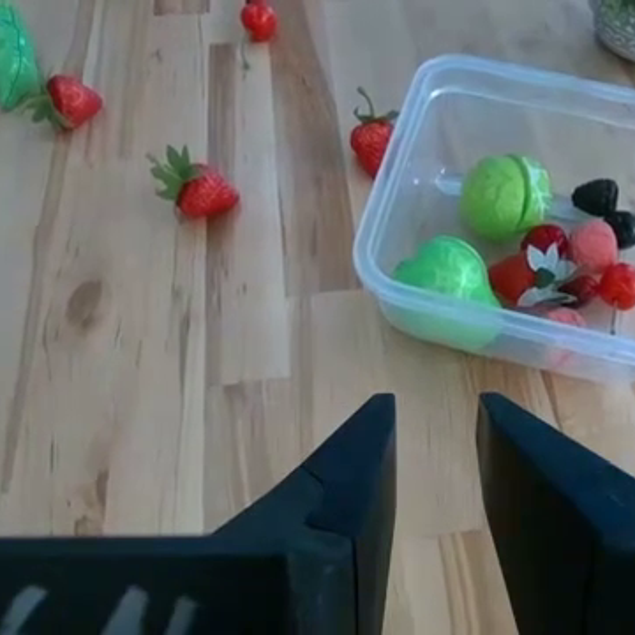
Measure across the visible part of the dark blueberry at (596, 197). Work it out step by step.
Actual size ≈ 2.5 cm
Opposite edges: (572, 197), (616, 197)
Size in the image = 616 - 572 = 44 px
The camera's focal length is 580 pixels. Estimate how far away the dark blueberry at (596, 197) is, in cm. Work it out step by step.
Distance from the camera = focal length * actual size / size in the image = 580 * 2.5 / 44 = 33.0 cm
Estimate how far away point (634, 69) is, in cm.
43.4
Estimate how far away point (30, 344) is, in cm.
29.0
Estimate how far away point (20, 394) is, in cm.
27.7
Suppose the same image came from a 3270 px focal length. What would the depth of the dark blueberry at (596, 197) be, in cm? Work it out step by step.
Distance from the camera = focal length * actual size / size in the image = 3270 * 2.5 / 44 = 185.8 cm
